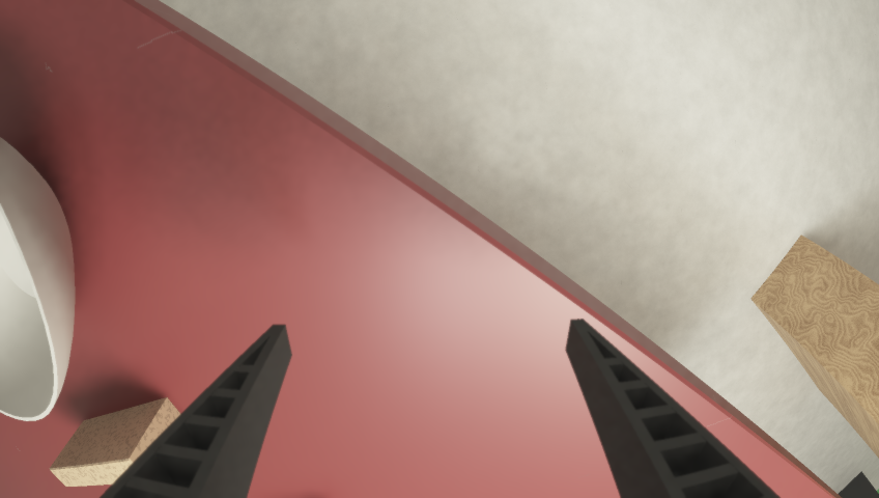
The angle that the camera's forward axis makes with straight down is 23°.
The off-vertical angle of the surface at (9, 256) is 90°.
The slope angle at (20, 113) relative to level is 0°.
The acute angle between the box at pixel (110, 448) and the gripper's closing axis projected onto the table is 22°.
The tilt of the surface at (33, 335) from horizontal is 50°.
